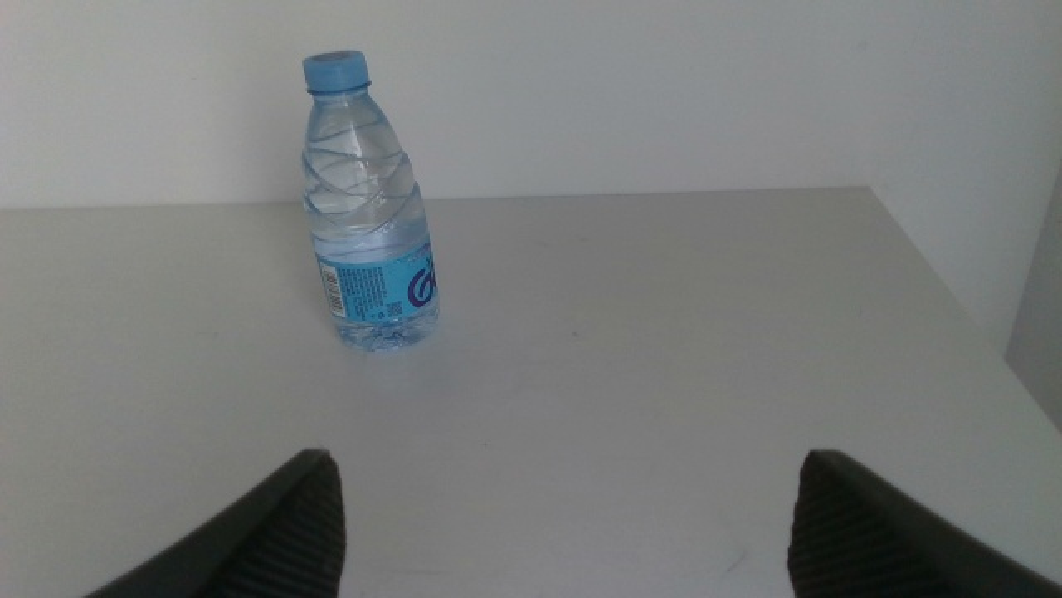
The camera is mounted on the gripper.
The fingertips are 14.8 centimeters off the table.
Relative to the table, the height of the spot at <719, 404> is 0.0 centimeters.
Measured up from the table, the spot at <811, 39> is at 12.5 centimeters.
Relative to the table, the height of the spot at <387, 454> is 0.0 centimeters.
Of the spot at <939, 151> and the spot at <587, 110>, the spot at <587, 110> is higher.
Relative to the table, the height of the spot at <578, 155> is 4.0 centimeters.
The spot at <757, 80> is 9.6 centimeters above the table.
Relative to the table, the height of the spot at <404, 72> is 11.4 centimeters.
